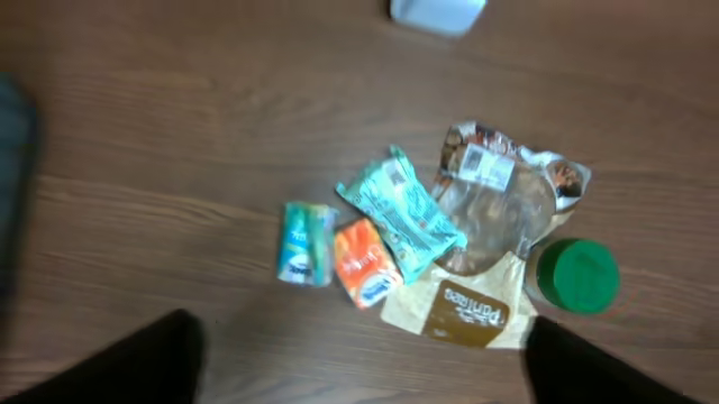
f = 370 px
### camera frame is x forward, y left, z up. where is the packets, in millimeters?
(361, -33, -10)

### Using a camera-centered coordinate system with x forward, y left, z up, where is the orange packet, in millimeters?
(351, -5, -55)

